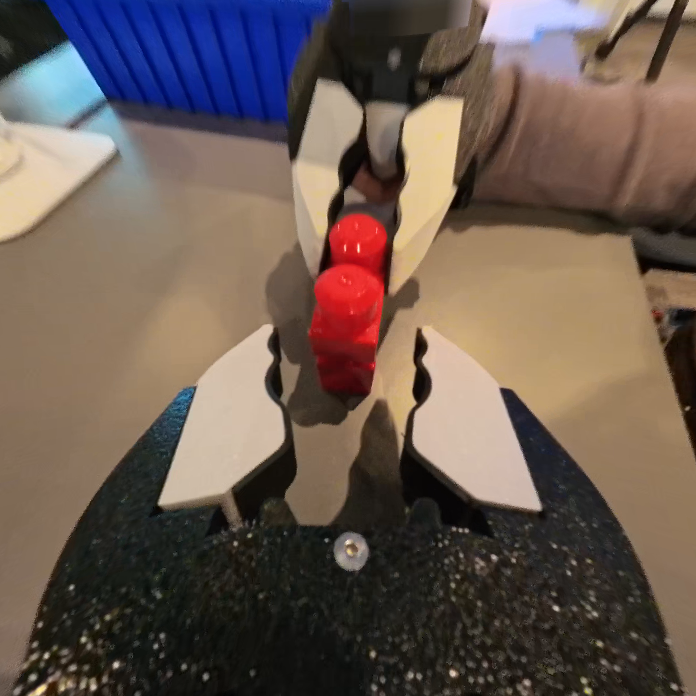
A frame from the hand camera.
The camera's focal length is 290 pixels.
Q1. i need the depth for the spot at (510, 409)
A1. 8.3 cm

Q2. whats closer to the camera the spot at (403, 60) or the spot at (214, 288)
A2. the spot at (403, 60)

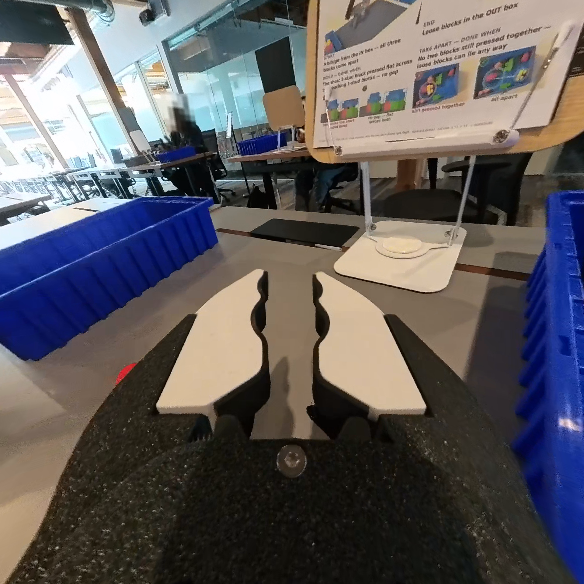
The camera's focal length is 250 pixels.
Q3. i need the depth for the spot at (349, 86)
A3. 34.5 cm

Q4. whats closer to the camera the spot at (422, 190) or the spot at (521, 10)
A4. the spot at (521, 10)

